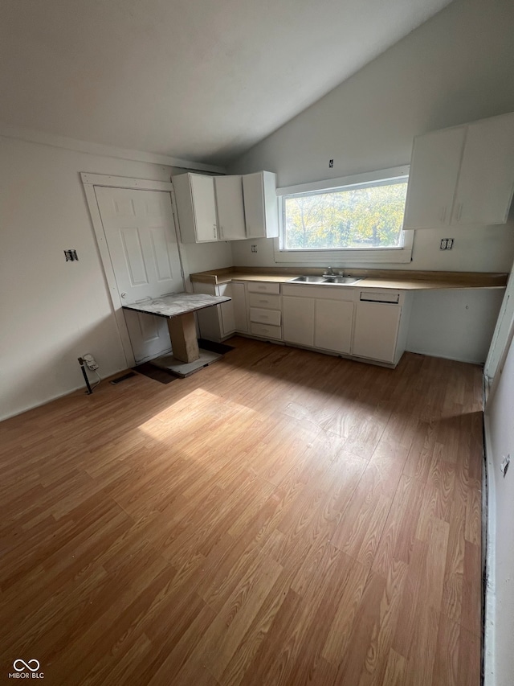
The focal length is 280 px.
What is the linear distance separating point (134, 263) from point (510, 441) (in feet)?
11.9

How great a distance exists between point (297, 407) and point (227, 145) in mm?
3341

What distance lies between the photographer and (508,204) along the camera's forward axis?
2.22 metres

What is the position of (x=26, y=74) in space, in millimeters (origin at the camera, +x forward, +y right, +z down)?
(1836, -1525, -1778)

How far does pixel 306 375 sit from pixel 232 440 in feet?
3.95

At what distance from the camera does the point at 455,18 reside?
7.55 ft

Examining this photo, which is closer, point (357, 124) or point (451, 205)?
point (451, 205)

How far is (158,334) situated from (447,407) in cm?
327

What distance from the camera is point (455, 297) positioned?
2891 mm

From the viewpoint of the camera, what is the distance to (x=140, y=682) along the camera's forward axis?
978 mm

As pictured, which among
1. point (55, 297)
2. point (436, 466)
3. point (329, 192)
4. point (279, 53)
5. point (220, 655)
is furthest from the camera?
point (329, 192)

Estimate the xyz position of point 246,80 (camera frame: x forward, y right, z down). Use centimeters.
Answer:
(249, -9, -236)

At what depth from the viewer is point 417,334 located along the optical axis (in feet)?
10.6

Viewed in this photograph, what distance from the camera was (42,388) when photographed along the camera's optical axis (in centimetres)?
274

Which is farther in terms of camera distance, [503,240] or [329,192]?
[329,192]

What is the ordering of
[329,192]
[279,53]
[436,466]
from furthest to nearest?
1. [329,192]
2. [279,53]
3. [436,466]

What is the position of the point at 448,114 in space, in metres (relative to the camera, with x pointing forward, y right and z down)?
(2.51, 1.73, -2.06)

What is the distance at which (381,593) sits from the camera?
1183mm

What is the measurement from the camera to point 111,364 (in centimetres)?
325

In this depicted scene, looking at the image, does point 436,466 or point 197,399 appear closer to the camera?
point 436,466

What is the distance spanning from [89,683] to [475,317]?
3.69 meters

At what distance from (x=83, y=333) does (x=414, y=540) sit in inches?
129

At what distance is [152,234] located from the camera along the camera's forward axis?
3414 mm
